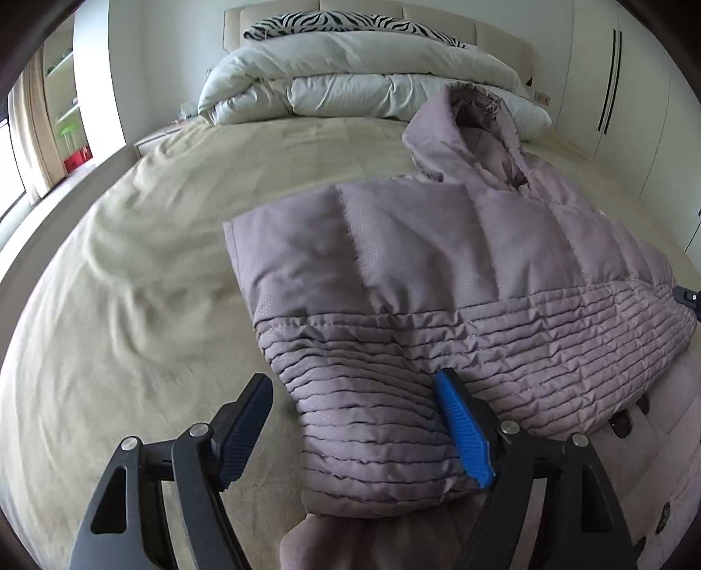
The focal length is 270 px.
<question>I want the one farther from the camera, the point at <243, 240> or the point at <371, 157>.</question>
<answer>point at <371, 157></answer>
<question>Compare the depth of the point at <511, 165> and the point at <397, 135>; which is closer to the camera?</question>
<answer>point at <511, 165></answer>
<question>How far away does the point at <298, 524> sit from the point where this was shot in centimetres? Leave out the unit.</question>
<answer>7.9</answer>
